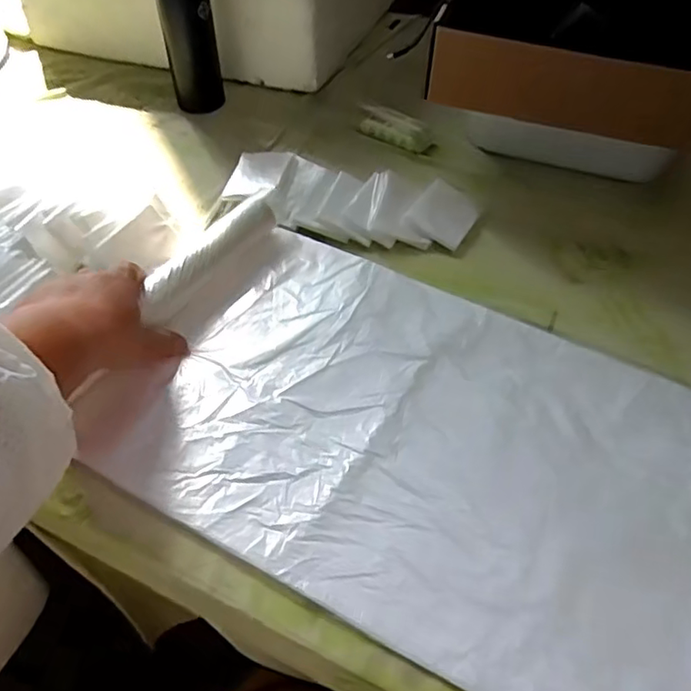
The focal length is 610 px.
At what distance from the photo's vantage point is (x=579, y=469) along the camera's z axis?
0.475 meters

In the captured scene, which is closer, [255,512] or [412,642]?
[412,642]

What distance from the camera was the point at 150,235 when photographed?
599 millimetres

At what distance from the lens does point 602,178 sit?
0.719 m

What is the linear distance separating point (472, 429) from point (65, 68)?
806 millimetres

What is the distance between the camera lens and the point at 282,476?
0.469 metres

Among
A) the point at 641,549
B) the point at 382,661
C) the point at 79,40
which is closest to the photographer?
the point at 382,661

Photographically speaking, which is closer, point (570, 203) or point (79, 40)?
point (570, 203)

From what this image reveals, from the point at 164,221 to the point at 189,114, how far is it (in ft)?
0.880

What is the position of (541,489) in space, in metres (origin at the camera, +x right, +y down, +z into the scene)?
(0.149, 0.110, 0.464)

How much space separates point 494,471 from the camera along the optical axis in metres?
0.473

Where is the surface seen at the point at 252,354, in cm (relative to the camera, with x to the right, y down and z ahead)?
(-8.3, 0.8, 54.3)

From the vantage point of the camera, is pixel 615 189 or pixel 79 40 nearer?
pixel 615 189

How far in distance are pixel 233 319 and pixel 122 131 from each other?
0.367 metres

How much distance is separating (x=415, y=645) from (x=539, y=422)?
204 millimetres

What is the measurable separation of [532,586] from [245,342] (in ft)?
1.004

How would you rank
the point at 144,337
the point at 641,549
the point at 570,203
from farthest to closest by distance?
the point at 570,203, the point at 144,337, the point at 641,549

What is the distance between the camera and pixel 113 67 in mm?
892

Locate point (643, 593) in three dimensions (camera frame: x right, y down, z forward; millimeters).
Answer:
(204, 170, 417)

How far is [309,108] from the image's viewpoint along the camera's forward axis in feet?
2.653

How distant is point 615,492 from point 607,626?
0.333 feet

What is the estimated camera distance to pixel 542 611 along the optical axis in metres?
0.407

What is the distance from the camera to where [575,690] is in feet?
1.237
